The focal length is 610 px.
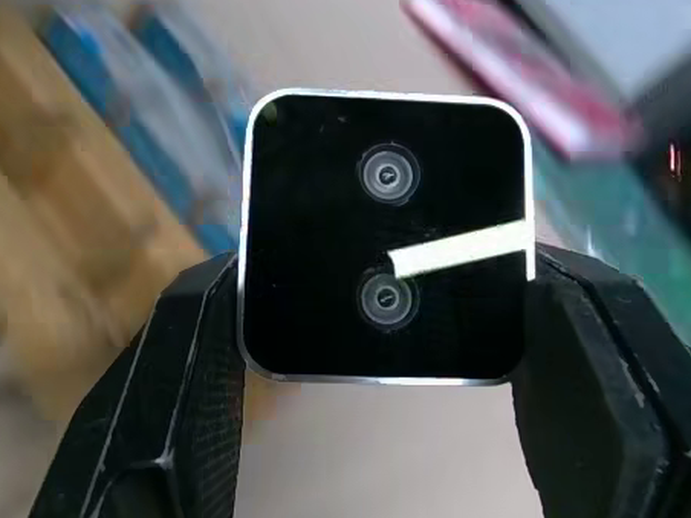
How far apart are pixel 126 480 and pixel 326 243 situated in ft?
0.146

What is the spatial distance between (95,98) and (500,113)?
15.2cm

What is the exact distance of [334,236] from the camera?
91 mm

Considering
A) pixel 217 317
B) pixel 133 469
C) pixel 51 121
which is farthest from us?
pixel 51 121

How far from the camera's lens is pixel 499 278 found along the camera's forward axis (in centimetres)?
9.1

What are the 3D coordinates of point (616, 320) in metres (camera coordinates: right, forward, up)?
(0.032, 0.073, -0.007)

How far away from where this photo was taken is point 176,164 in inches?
7.98

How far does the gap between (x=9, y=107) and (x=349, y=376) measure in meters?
0.150

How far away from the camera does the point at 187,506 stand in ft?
0.209

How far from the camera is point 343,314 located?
0.091 m

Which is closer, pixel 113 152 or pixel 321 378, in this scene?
pixel 321 378

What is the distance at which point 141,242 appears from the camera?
0.172 m

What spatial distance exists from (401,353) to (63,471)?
48 mm

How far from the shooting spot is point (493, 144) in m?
0.093

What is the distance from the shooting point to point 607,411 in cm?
6.4

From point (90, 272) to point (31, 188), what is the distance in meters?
0.033

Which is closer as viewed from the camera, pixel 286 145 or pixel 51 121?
pixel 286 145

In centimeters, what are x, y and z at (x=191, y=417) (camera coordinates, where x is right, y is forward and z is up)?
(-1.7, 6.6, -1.7)

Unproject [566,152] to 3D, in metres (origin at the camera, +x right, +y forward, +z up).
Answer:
(0.185, 0.511, 0.091)

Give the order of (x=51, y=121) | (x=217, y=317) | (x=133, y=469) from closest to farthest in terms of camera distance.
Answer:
(x=133, y=469), (x=217, y=317), (x=51, y=121)

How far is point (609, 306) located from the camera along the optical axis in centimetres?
7.6

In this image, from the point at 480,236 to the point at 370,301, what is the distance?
0.019m

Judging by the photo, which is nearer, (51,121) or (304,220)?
(304,220)
